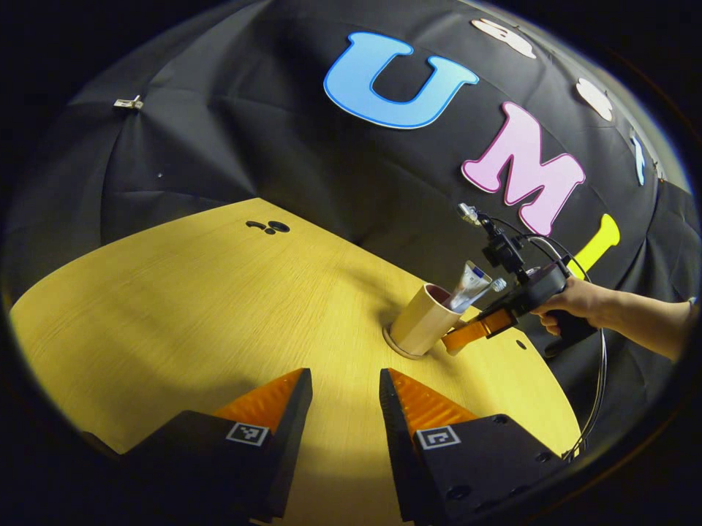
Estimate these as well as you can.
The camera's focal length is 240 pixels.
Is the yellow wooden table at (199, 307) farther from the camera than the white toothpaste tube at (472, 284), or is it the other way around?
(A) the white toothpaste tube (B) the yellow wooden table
A
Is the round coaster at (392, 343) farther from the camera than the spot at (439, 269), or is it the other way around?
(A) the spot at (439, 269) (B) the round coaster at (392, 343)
A
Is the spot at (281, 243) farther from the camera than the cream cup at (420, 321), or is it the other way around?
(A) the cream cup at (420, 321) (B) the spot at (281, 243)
B
